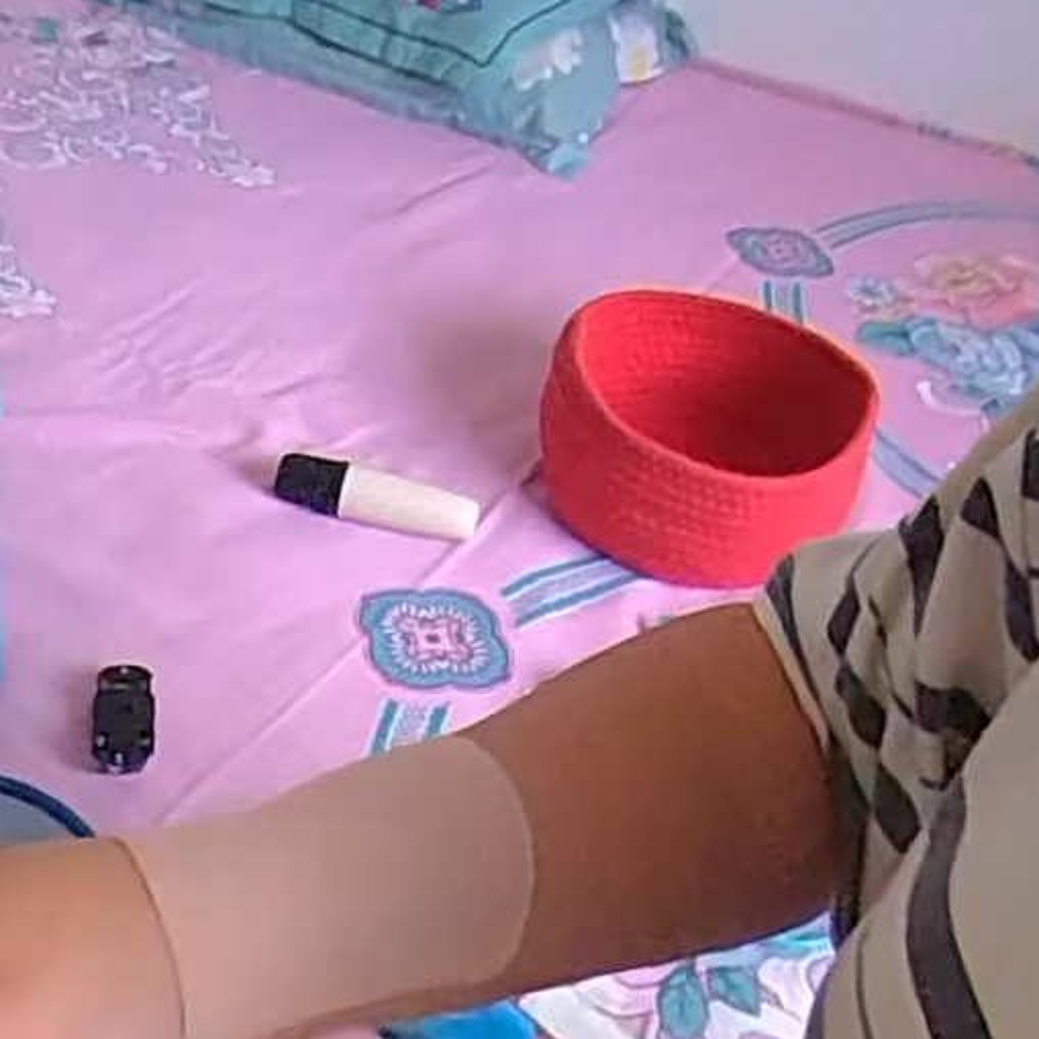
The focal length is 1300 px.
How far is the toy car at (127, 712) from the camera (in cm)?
69.8
